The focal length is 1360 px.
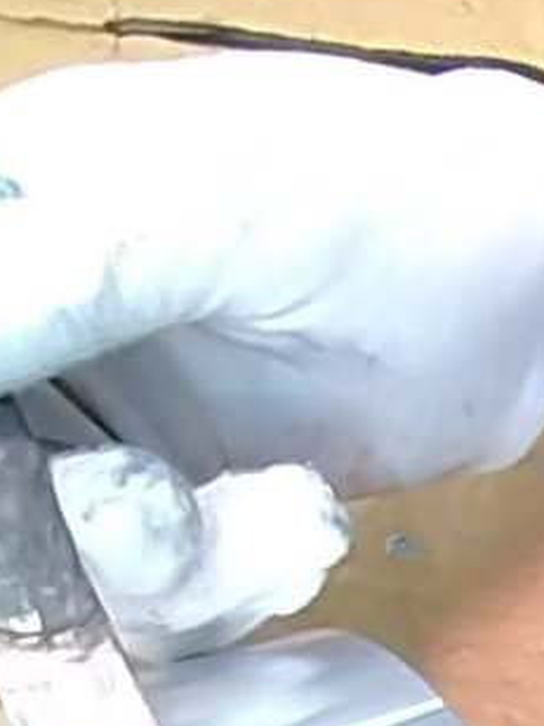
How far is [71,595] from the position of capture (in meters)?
0.17

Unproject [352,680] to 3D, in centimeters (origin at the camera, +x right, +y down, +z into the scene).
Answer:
(1.2, 4.7, 19.8)

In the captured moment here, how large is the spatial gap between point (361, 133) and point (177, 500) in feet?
0.21

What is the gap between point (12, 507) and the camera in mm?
171

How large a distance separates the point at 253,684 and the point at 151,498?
3.9cm

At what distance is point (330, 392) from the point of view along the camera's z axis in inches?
8.14

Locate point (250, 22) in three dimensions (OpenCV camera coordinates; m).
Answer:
(-0.006, -0.088, 0.370)

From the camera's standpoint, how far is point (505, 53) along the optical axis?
367 millimetres

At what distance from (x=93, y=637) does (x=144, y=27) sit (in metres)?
0.24

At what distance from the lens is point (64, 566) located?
17.0cm

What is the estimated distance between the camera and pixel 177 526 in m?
0.17

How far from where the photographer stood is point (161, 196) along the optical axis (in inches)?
7.55

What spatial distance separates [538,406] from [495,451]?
0.01m

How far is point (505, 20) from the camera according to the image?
14.79 inches

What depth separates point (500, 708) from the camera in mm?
271

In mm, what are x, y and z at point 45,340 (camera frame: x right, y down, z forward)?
(-28, -3, 170)
